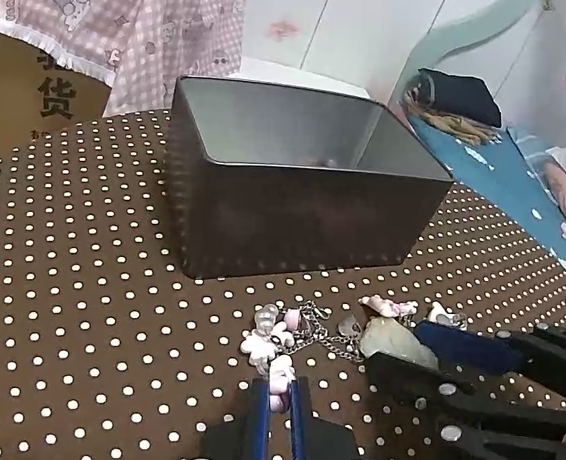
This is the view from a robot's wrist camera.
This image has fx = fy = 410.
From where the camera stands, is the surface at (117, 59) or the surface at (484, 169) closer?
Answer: For the surface at (117, 59) versus the surface at (484, 169), closer to the camera is the surface at (117, 59).
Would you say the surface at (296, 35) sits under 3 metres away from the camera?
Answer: Yes.
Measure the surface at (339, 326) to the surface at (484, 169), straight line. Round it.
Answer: The distance of the surface at (339, 326) from the surface at (484, 169) is about 1.3 metres.
